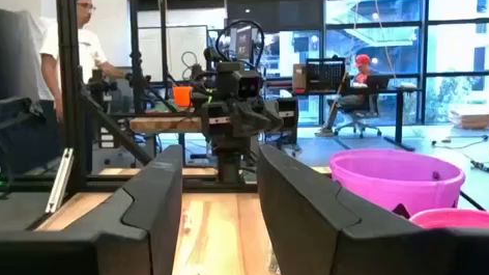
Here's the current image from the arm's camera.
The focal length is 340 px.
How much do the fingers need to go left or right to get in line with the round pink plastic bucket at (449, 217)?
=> 27.6 centimeters to the right
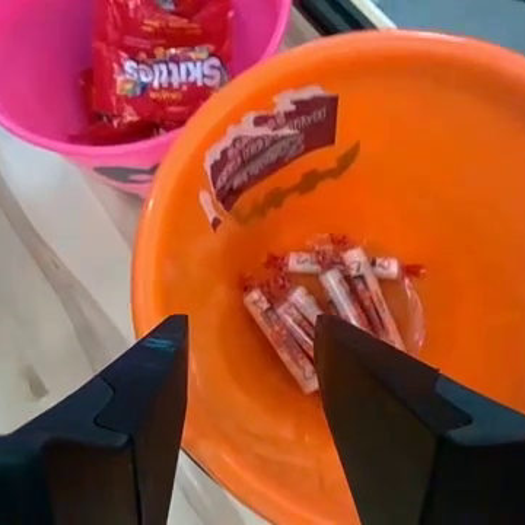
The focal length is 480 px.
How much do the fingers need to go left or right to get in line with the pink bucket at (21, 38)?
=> 11.1 centimeters to the left
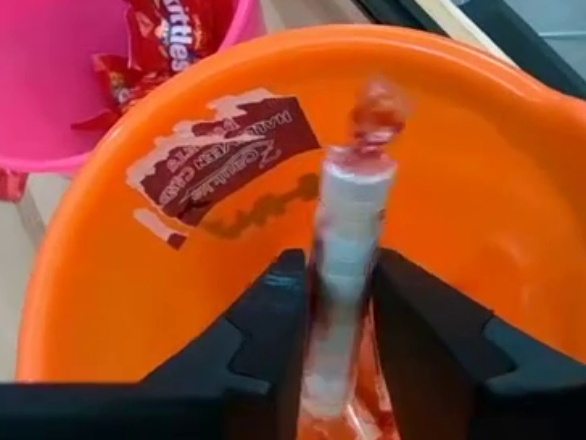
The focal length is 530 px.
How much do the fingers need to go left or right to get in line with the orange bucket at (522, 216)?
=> 5.5 centimeters to the right
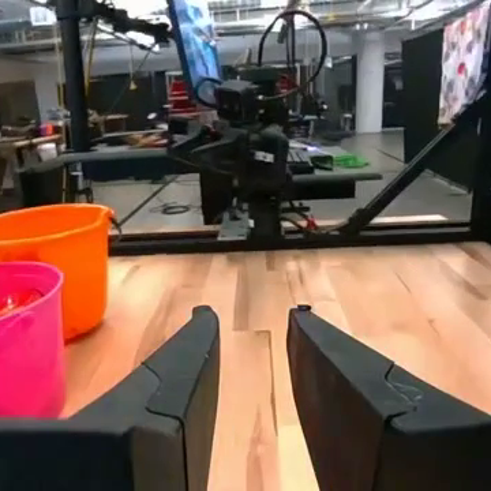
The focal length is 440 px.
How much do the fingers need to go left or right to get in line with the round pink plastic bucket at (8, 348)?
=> 15.6 centimeters to the left
